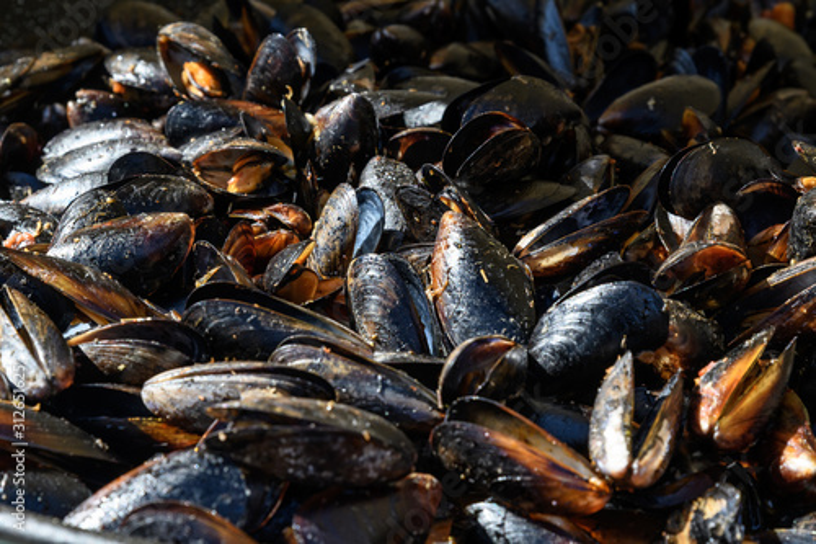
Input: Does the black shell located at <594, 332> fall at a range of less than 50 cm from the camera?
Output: yep
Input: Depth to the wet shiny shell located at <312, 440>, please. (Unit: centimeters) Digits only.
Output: 31.8
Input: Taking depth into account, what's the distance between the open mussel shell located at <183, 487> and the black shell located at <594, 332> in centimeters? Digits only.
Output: 14.0
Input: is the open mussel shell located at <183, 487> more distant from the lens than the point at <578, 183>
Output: nope
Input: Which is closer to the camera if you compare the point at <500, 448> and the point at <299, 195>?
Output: point at <500, 448>
